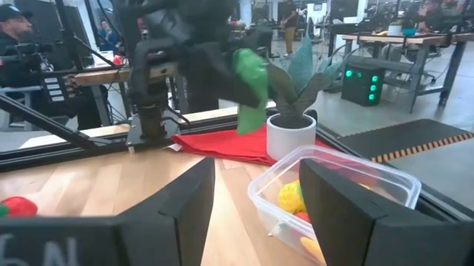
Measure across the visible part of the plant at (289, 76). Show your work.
True size ≈ 10.4 cm
Edge pixels: (268, 63), (317, 93)
Apparent size = √((317 − 268)² + (93 − 63)²) = 57 px
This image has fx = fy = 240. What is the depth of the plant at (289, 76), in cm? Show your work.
Distance from the camera = focal length × true size ÷ apparent size = 240 × 10.4 ÷ 57 = 43.8 cm
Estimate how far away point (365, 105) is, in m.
3.109
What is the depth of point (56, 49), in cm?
166.0
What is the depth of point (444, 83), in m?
2.959
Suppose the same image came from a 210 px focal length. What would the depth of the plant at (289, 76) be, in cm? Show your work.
Distance from the camera = focal length × true size ÷ apparent size = 210 × 10.4 ÷ 57 = 38.3 cm
